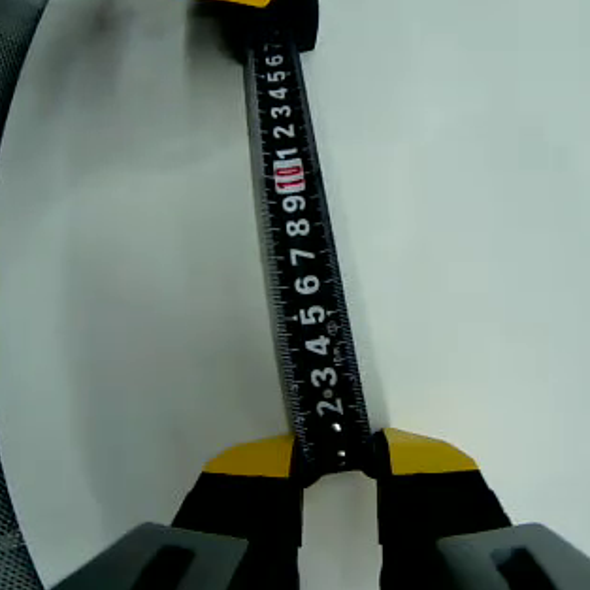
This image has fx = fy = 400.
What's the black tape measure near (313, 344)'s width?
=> It's about 0.023m across.
